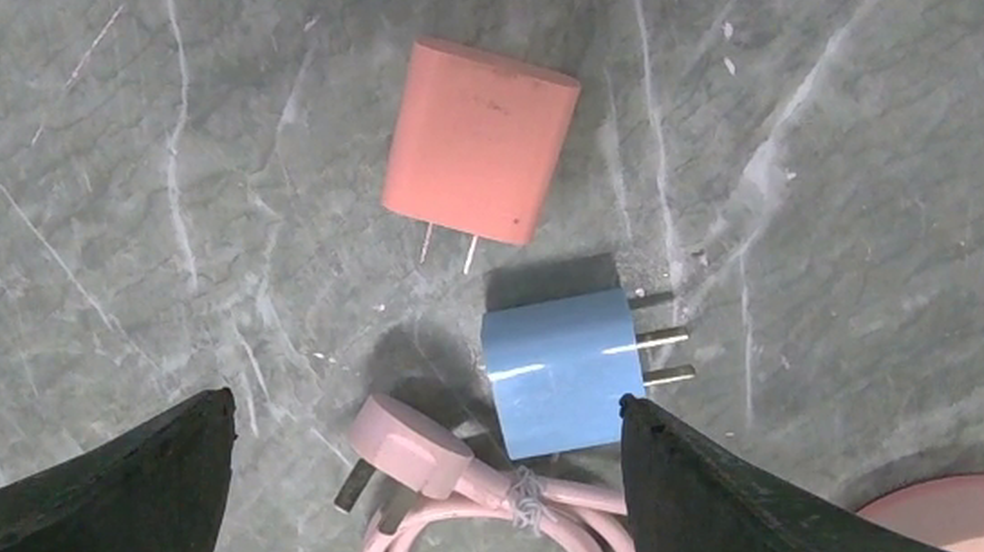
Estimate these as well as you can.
If a tool must reach the blue adapter located at (564, 381) from the side not facing the pink plug, is that right or left, from the camera's view? right
Going from the top of the image toward the bottom, which do you get to later: the salmon adapter located at (482, 141) or the pink plug? the pink plug
Would a block dropped immediately to the image-right of the pink plug crowd the space between the pink plug and the blue adapter located at (564, 381)? yes
